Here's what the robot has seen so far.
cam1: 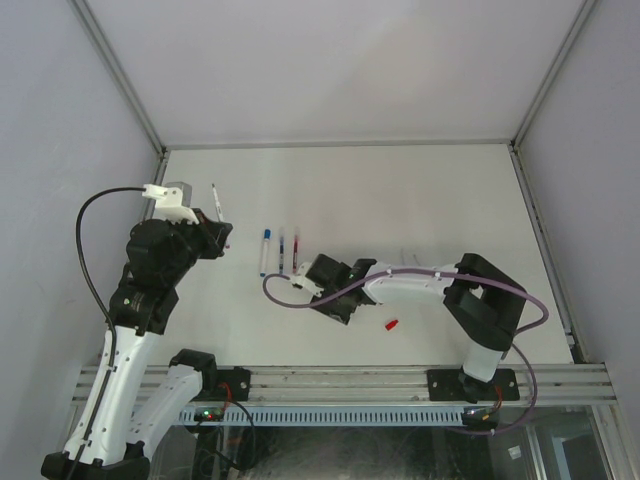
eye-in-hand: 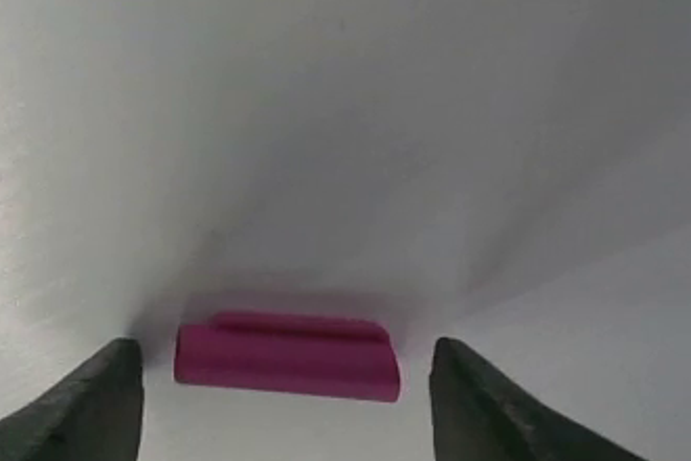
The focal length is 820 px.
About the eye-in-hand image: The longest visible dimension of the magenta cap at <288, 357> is 4.0 cm.
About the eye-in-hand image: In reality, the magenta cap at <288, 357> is 1.5 cm wide.
